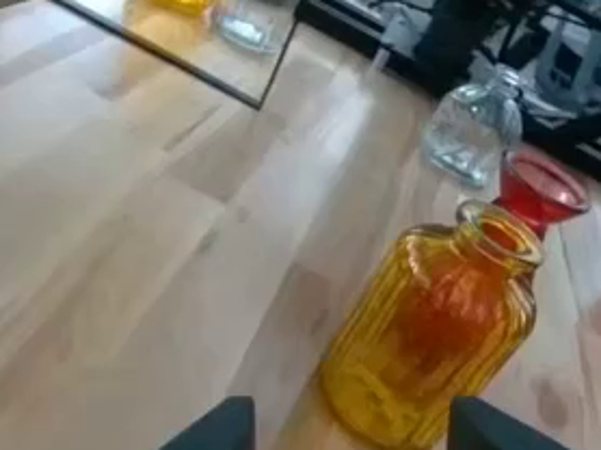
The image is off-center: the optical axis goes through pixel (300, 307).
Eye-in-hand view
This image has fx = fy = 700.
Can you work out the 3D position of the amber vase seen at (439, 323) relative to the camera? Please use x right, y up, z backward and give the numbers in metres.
(0.050, -0.006, -0.249)
